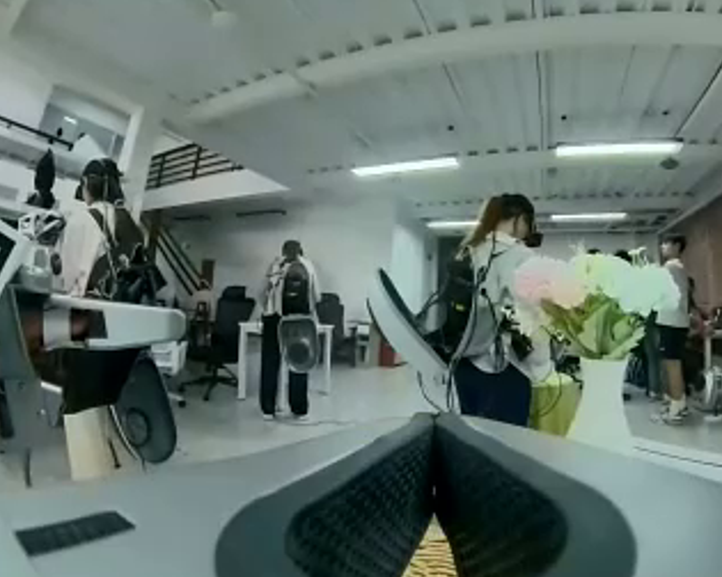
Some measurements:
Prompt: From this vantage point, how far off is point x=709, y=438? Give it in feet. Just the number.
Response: 5.6

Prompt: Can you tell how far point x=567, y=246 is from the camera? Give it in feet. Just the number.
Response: 14.8

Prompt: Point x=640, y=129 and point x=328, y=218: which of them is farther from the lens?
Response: point x=328, y=218

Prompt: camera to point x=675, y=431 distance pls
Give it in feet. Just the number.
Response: 6.5

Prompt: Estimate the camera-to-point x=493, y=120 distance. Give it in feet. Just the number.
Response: 10.0

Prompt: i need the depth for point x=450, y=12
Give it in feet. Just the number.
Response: 5.9

